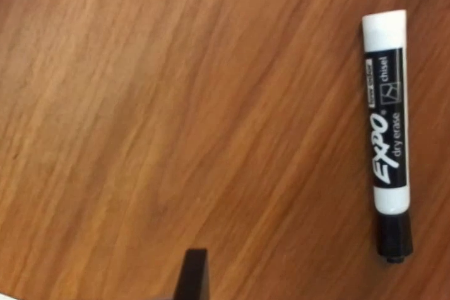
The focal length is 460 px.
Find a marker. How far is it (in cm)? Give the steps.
Pixel: (387, 118)
Edge pixels: (383, 12), (390, 262)
Size in the image = √((390 - 383)² + (262 - 12)²) = 250 px
True size ≈ 12.0 cm
Distance = focal length × true size / size in the image = 460 × 12.0 / 250 = 22.1 cm
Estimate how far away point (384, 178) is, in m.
0.23
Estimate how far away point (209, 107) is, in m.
0.22
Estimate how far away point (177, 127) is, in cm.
21.9
